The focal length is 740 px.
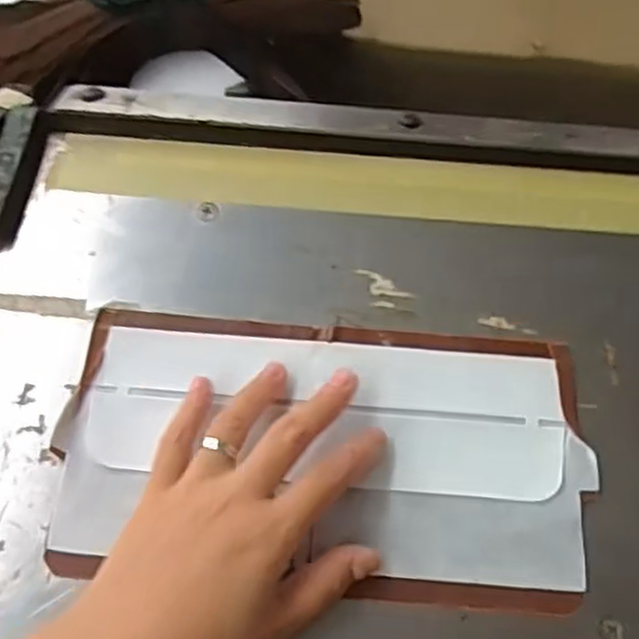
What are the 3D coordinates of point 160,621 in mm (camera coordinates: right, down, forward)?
(-55, 106, 259)

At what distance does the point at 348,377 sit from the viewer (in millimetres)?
329

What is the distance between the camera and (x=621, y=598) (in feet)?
1.027

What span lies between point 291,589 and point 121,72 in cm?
44.9

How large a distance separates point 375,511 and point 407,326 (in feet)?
0.305

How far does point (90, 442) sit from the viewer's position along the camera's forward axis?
1.087ft

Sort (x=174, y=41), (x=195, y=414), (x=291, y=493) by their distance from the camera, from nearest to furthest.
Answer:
(x=291, y=493), (x=195, y=414), (x=174, y=41)

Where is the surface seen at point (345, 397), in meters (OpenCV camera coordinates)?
(0.011, 0.034, 0.324)

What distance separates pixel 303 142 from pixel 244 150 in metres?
0.034

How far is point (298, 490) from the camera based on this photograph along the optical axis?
289 millimetres

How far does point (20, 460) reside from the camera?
330 mm

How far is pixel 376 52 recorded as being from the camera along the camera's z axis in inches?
25.79

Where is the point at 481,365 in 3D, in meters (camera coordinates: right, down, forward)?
(0.078, 0.022, 0.359)

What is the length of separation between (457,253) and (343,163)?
88 mm

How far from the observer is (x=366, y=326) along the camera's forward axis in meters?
0.367

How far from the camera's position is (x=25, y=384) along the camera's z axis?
346 millimetres

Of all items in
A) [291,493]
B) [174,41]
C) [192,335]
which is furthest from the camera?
[174,41]

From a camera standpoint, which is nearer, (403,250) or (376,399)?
(376,399)

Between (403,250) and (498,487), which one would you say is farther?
(403,250)

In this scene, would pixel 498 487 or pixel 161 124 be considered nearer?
pixel 498 487

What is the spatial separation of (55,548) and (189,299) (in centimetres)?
13.3

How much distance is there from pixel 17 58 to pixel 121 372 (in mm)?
353

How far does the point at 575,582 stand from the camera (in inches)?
12.35
